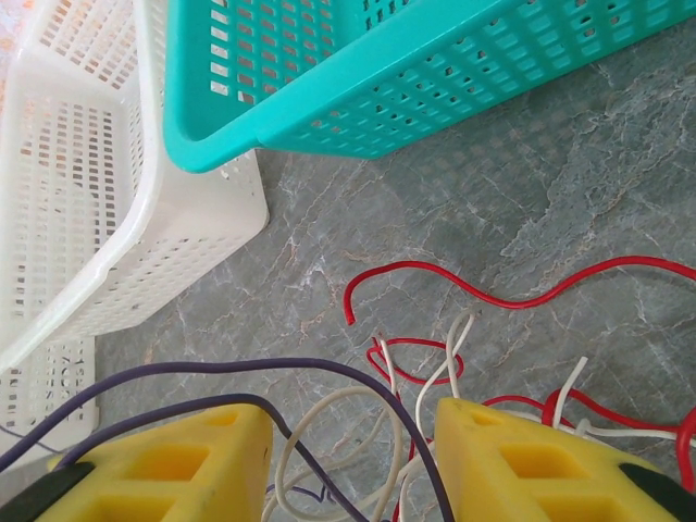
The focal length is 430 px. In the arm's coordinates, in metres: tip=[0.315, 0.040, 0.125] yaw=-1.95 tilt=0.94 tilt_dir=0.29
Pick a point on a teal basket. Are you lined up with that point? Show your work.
Teal basket: at (356, 78)
Going straight down, the gripper lands at: (525, 389)
Offset right in the image ≈ -0.002 m
Offset up in the image ≈ 0.089 m
Image right, in the arm's axes = (cos(yaw), sin(yaw)) = (cos(-1.95), sin(-1.95)) = (-0.370, -0.929)
Image up, in the arm's axes = (-sin(yaw), cos(yaw)) = (0.929, -0.370)
Move = offset right × image right + offset up × image up = -0.002 × (-0.370, -0.929) + 0.089 × (0.929, -0.370) = (0.083, -0.031) m
Target = tip + move = (0.315, 0.040) + (0.083, -0.031) = (0.398, 0.009) m
Distance to move = √(0.083² + (-0.031)²) = 0.089 m
Lined up (within 0.02 m)? 0.089 ≥ 0.02, so no
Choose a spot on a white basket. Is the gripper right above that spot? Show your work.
White basket: at (100, 193)
Going straight down, the gripper lands at: (525, 389)
Offset right in the image ≈ -0.378 m
Offset up in the image ≈ 0.170 m
Image right, in the arm's axes = (cos(yaw), sin(yaw)) = (cos(-1.95), sin(-1.95)) = (-0.370, -0.929)
Image up, in the arm's axes = (-sin(yaw), cos(yaw)) = (0.929, -0.370)
Move = offset right × image right + offset up × image up = -0.378 × (-0.370, -0.929) + 0.170 × (0.929, -0.370) = (0.298, 0.288) m
Target = tip + move = (0.315, 0.040) + (0.298, 0.288) = (0.613, 0.328) m
Distance to move = √(0.298² + 0.288²) = 0.414 m
Lined up (within 0.02 m)? 0.414 ≥ 0.02, so no
